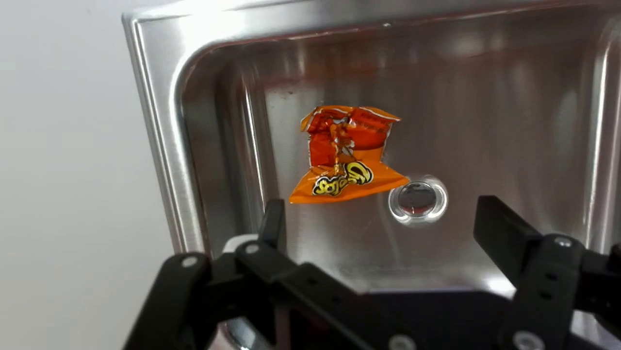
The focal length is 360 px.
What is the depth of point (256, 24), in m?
0.271
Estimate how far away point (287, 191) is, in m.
0.413
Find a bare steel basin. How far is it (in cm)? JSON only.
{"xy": [495, 73], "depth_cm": 36.0}
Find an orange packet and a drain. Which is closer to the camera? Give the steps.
Orange packet: at (348, 175), depth ≈ 35.6 cm
Drain: at (417, 200), depth ≈ 40.6 cm
Depths: 35.6 < 40.6
Closer to the camera: orange packet
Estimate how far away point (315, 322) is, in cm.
8.3
